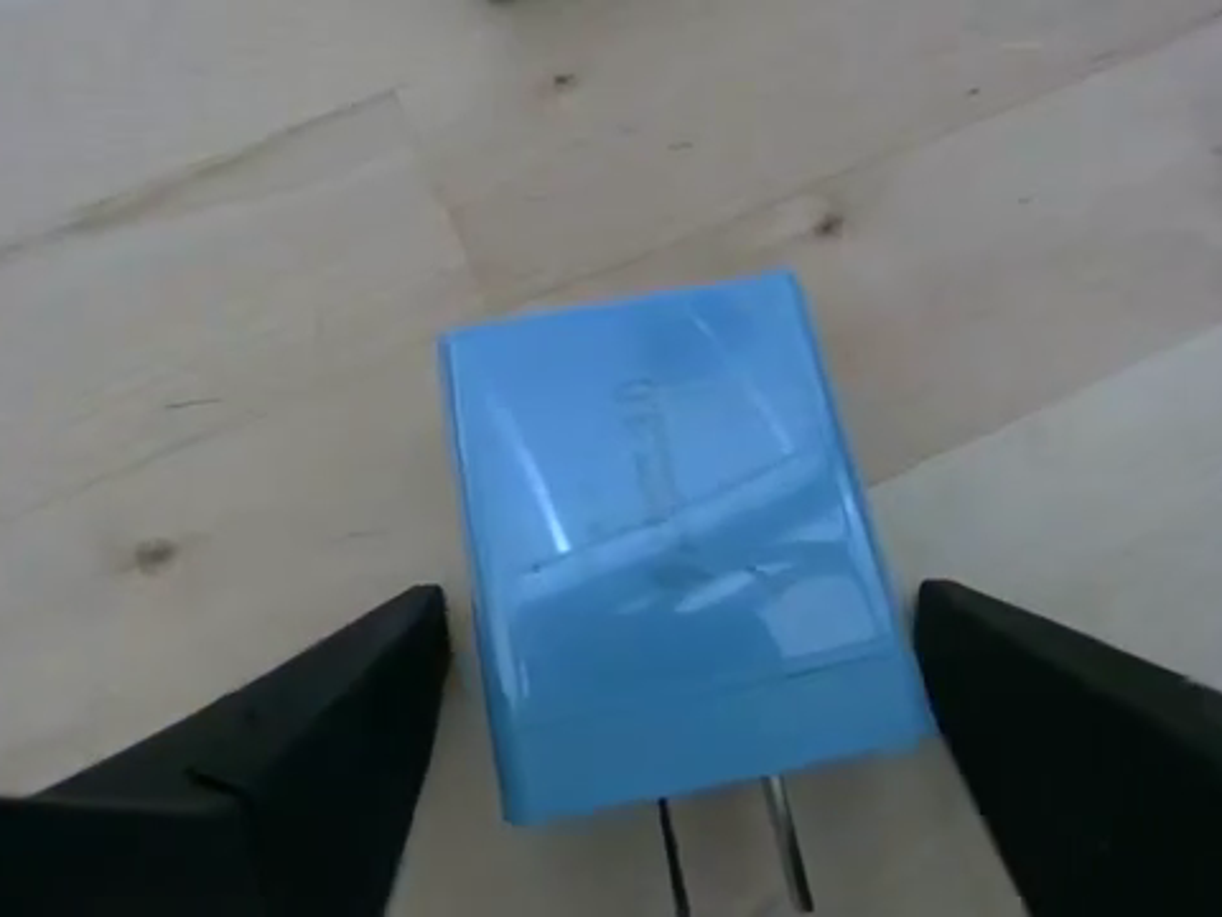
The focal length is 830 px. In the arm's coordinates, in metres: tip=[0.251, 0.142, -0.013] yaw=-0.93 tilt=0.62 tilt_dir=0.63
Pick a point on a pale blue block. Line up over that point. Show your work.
Pale blue block: at (668, 587)
Where the gripper would land: (676, 611)
Offset right in the picture ≈ -0.003 m
Offset up in the picture ≈ 0.000 m
Picture right, in the arm's axes = (cos(yaw), sin(yaw)) = (cos(-0.93), sin(-0.93)) = (0.598, -0.802)
Picture up, in the arm's axes = (-sin(yaw), cos(yaw)) = (0.802, 0.598)
Move = offset right × picture right + offset up × picture up = -0.003 × (0.598, -0.802) + 0.000 × (0.802, 0.598) = (-0.002, 0.002) m
Target = tip + move = (0.251, 0.142) + (-0.002, 0.002) = (0.249, 0.144) m
Distance to move = √((-0.002)² + 0.002²) = 0.003 m
Lined up before the move (within 0.02 m)? 0.003 < 0.02, so yes
